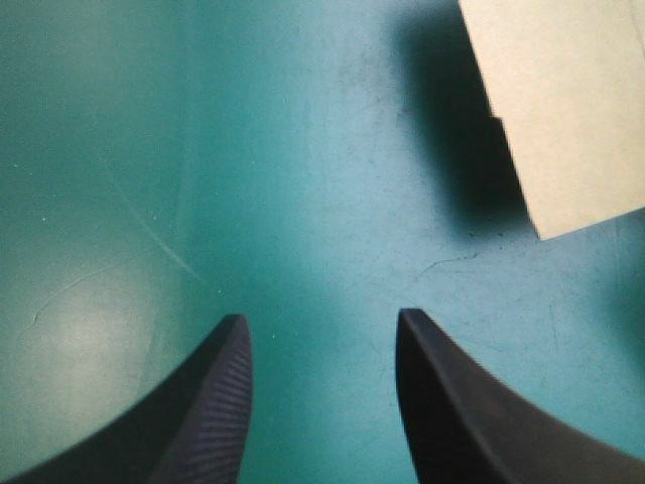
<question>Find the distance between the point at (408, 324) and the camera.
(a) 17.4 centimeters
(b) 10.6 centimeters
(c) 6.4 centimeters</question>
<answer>b</answer>
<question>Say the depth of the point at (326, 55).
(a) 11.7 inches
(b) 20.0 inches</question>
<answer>a</answer>
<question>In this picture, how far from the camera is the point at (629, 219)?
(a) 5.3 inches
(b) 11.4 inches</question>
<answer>b</answer>
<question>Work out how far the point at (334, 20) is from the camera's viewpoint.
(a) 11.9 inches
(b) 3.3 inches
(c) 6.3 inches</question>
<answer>a</answer>
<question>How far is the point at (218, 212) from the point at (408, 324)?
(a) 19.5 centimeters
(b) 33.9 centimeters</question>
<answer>a</answer>
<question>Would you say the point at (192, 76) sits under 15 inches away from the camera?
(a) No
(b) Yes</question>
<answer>b</answer>
